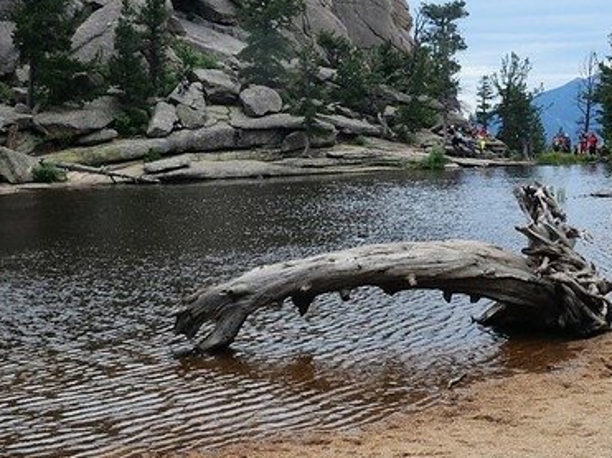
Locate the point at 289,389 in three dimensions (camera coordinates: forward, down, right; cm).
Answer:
(998, 185, -20)

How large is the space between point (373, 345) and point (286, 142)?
47.2 metres

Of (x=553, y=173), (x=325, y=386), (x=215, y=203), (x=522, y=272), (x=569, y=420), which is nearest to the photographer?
(x=569, y=420)

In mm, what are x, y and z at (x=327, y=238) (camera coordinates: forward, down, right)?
(22662, 236, 533)

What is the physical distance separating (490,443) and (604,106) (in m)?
68.0

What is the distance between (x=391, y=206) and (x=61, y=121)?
29791mm

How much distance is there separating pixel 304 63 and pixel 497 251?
156 feet

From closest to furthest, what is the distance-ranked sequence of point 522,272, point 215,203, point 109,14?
point 522,272
point 215,203
point 109,14

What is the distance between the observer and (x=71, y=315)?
14.1 metres

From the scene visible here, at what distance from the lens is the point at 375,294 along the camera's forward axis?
50.1ft

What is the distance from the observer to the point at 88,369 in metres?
10.9

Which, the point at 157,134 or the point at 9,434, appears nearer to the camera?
the point at 9,434

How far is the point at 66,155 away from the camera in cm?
5130

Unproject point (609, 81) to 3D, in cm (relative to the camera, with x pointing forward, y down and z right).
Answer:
(6759, -1107, 2259)

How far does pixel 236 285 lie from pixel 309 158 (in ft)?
147

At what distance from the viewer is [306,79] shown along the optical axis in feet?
189

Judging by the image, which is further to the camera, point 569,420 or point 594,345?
point 594,345

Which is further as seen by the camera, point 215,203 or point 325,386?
point 215,203

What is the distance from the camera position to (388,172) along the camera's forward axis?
52928 mm

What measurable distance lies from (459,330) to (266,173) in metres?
39.3

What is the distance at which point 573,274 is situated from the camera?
12.4 m

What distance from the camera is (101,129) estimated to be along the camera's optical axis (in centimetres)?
5462

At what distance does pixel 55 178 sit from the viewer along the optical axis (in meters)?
45.2
